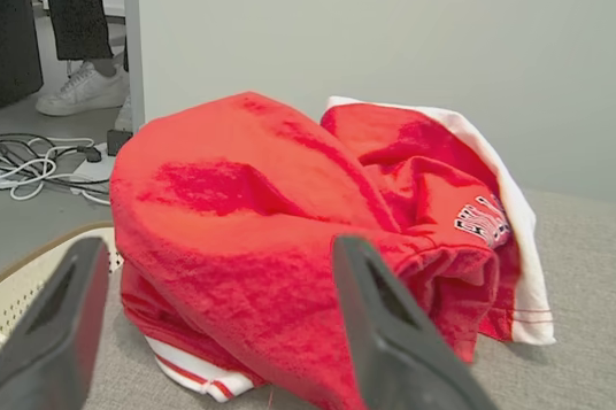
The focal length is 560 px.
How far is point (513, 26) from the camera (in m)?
0.699
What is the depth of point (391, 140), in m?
0.322
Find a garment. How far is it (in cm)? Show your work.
Location: (246, 183)
Edges: (123, 301), (534, 231)
Size in the image = √((534 − 123)² + (301 − 231)²) = 417 px
Actual size ≈ 22.3 cm
Distance = focal length × actual size / size in the image = 560 × 22.3 / 417 = 29.9 cm
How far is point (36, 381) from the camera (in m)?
0.074
